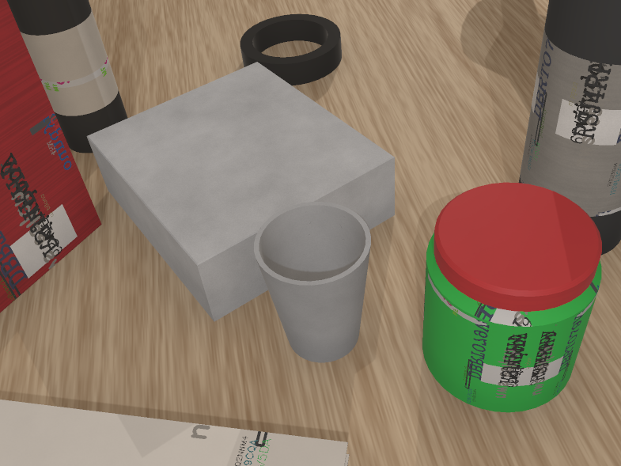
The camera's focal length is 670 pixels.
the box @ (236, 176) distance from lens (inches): 18.3
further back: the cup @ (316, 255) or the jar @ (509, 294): cup
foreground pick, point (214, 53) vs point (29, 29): point (29, 29)
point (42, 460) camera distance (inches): 14.5
